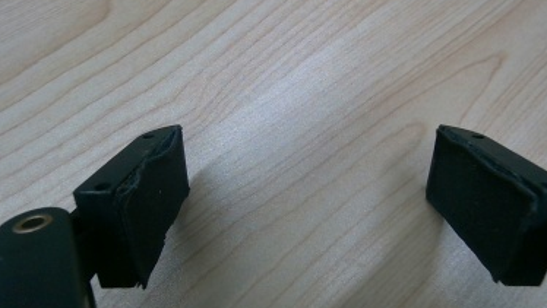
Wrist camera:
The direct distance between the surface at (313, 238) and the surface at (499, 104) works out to 85 mm.
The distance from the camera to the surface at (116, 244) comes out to 65 mm.
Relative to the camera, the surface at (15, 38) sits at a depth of 132 mm.
